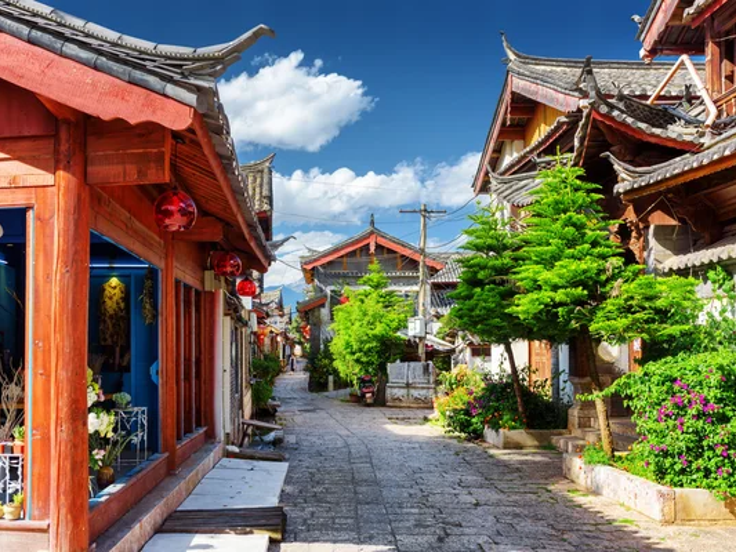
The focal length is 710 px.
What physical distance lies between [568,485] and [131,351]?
621 cm

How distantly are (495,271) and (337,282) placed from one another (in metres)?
24.8

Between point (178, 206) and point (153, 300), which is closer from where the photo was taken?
point (178, 206)

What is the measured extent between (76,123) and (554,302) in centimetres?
692

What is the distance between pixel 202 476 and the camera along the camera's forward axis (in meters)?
8.90

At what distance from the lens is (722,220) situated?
10.0m

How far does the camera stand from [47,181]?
4.64 m

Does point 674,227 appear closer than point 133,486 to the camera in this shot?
No

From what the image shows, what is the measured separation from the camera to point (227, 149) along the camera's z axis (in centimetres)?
534

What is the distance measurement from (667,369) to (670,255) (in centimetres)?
343

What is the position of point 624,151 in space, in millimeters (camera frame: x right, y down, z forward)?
(4111, -2001, 11507)

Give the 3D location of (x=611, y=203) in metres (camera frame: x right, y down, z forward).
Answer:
(4.33, -1.29, 12.81)

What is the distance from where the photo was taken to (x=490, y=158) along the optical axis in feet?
77.1

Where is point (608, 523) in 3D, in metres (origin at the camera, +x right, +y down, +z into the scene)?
(2.58, 2.67, 7.73)

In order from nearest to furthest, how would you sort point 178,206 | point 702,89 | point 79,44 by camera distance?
point 79,44, point 178,206, point 702,89

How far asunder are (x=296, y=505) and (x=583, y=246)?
494cm

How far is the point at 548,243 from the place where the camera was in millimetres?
9865

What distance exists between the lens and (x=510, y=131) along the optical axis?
21.0 meters

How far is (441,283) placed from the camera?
103 feet

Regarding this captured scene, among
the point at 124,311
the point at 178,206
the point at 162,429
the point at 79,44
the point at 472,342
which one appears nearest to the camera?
the point at 79,44

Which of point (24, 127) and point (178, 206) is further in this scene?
point (178, 206)

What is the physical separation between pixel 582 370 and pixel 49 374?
10.6 m

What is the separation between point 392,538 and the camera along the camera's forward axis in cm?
716
